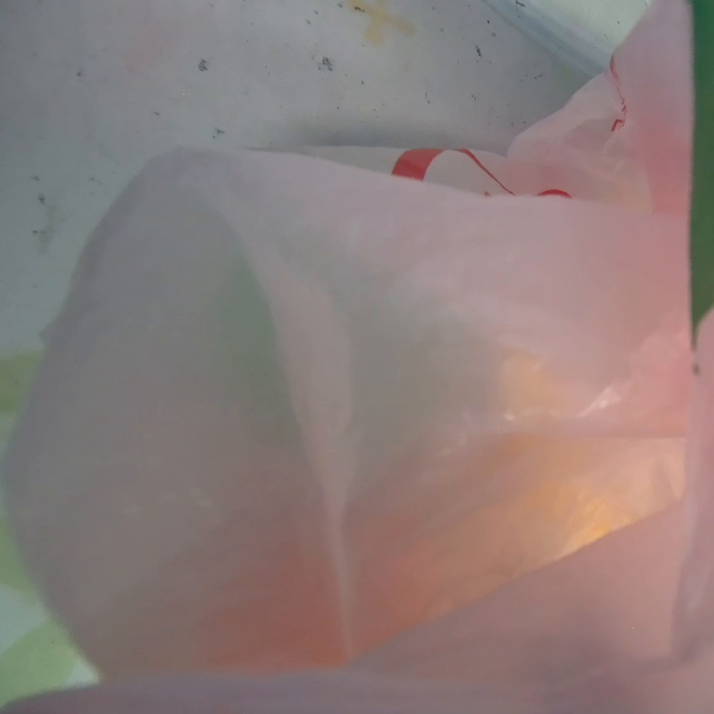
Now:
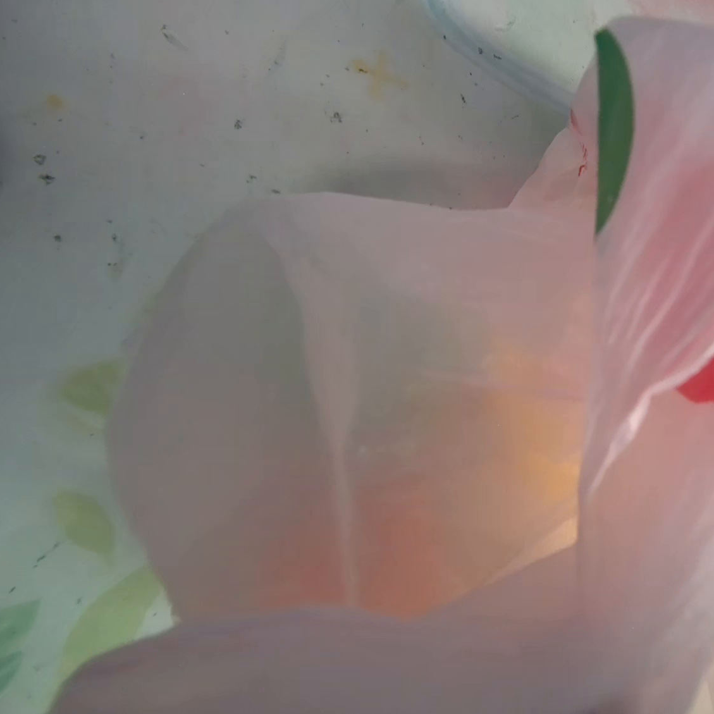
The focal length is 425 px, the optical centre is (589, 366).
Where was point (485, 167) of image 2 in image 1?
[501, 134]
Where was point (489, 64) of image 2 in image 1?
[510, 12]
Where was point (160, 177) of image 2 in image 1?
[101, 125]
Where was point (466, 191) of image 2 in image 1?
[478, 162]
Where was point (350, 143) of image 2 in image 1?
[341, 96]
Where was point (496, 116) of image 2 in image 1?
[516, 74]
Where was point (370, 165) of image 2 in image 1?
[365, 124]
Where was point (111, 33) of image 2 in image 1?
out of view
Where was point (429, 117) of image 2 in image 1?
[438, 71]
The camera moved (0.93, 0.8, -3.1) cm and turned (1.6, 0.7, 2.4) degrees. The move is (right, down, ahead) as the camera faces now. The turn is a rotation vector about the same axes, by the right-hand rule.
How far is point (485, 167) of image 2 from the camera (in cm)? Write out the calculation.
Same point in image 1: (501, 134)
Lens distortion: small, but non-square pixels can throw off triangulation
Depth by eye ~ 22.3 cm
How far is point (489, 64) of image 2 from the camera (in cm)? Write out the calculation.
Same point in image 1: (510, 12)
Lens distortion: small, but non-square pixels can throw off triangulation
Depth by eye ~ 22.7 cm
